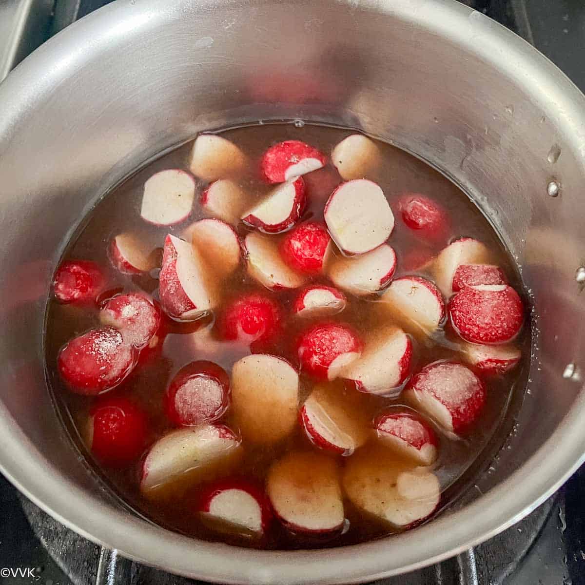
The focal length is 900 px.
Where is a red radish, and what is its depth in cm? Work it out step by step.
Position in the image: (186, 454)
Edges: (140, 478), (233, 433)
Span in the image = √((233 - 140)² + (478 - 433)²) = 103 px
True span ≈ 3.6 cm
Depth = focal length · true span / span in the image = 900 · 3.6 / 103 = 31.5 cm
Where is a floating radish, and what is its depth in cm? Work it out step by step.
Position in the image: (264, 397)
Edges: (260, 354), (268, 442)
Span in the image = √((268 - 260)² + (442 - 354)²) = 88 px
True span ≈ 3.2 cm
Depth = focal length · true span / span in the image = 900 · 3.2 / 88 = 32.7 cm
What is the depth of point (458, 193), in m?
0.39
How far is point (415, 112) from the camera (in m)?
0.39
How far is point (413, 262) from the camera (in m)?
0.36
